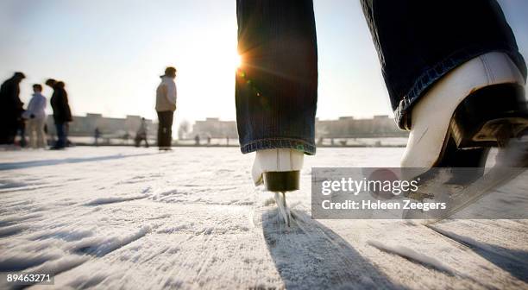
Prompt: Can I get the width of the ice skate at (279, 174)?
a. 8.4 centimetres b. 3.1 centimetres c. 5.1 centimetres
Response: a

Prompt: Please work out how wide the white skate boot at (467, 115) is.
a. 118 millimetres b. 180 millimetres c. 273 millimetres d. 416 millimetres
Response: a

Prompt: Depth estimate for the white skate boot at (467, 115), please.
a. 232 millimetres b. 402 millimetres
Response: b

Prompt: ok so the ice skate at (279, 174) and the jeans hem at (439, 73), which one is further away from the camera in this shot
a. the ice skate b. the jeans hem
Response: a

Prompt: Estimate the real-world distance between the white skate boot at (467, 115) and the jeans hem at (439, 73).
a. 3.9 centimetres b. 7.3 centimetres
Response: b

